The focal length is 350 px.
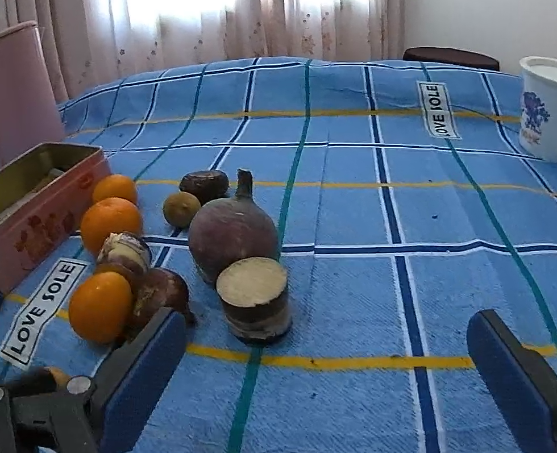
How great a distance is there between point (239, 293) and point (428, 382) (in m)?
0.094

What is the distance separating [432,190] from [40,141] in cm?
55.6

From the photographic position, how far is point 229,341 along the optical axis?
0.169m

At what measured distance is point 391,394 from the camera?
5.14 inches

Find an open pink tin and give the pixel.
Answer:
(8, 212)

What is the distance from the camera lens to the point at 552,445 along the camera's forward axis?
0.045 meters

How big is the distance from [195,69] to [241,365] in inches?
17.75

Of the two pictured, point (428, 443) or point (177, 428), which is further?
point (177, 428)

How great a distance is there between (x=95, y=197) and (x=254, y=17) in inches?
53.15

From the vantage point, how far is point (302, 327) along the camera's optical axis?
0.170 metres

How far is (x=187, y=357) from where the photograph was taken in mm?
163

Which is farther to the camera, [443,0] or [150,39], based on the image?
[443,0]

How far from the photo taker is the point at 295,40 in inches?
61.17

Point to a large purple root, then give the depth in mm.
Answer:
(235,238), 177 mm

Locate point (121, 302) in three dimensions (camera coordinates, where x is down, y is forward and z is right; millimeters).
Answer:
(40, 168, -83)

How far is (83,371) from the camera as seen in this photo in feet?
0.508

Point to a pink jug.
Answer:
(5, 87)

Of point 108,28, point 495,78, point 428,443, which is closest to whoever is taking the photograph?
point 428,443

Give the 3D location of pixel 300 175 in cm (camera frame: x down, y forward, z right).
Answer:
(-4.3, 29.5, 1.9)

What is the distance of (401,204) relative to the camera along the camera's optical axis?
241 mm

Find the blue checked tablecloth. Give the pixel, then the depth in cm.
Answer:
(435,230), 21.2 cm
